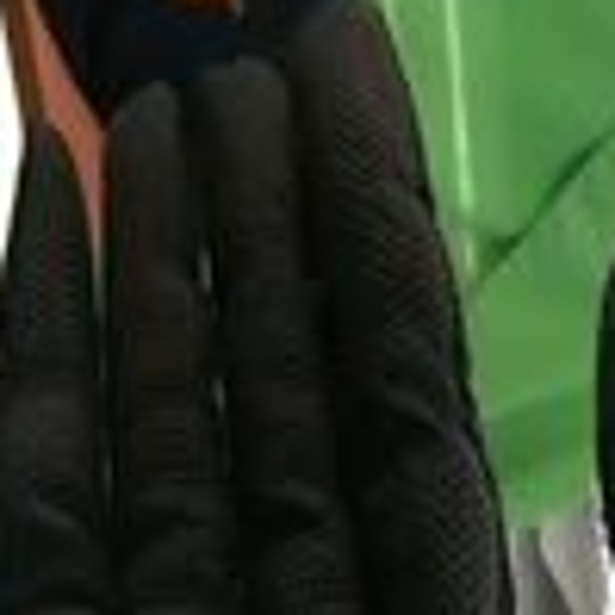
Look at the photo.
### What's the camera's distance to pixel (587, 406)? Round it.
~1.47 m.

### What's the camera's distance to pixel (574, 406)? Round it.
~1.47 m.

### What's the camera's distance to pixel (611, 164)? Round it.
~1.43 m.

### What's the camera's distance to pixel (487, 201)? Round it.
~1.44 m.

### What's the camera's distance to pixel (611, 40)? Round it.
~1.41 m.

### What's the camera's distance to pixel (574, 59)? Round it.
~1.41 m.

